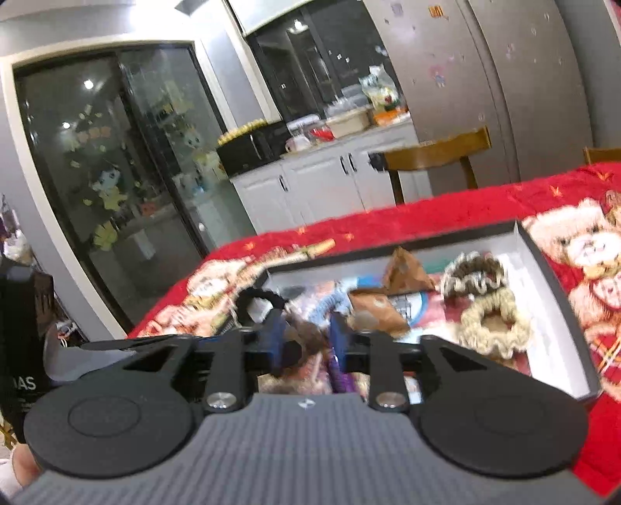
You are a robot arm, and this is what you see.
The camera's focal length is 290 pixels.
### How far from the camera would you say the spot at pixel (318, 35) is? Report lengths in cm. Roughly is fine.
About 175 cm from the camera.

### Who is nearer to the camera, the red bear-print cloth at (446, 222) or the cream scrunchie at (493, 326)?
Should be the cream scrunchie.

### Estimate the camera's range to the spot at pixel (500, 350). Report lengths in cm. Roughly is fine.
Depth: 16 cm.

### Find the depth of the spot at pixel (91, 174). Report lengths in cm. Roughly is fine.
127 cm, roughly.

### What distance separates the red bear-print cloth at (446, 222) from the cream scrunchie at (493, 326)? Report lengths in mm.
Best guess: 230 mm.

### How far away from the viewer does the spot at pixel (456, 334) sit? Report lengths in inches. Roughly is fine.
I'd say 8 in.

